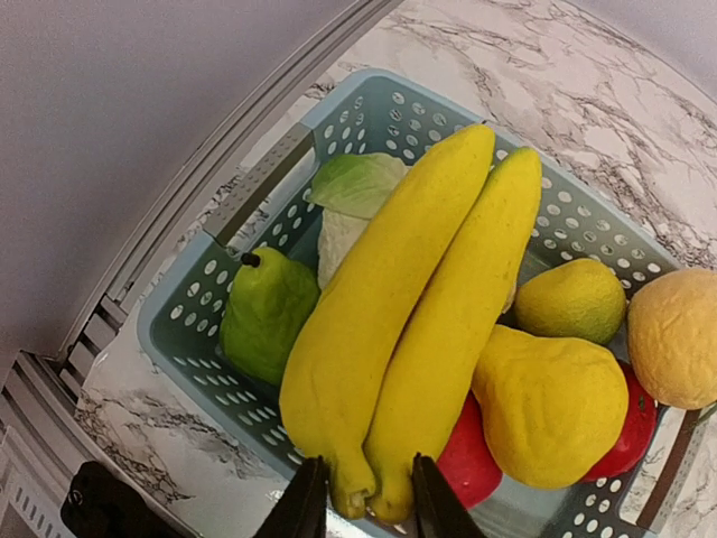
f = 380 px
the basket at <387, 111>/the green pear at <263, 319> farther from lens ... The basket.
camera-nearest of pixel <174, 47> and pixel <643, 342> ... Pixel <643, 342>.
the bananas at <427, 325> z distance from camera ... 10.4 centimeters.
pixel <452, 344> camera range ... 10.3 centimeters.
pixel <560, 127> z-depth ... 30.3 centimeters.
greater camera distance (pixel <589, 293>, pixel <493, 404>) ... Pixel <589, 293>.
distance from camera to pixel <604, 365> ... 13.1 centimeters.
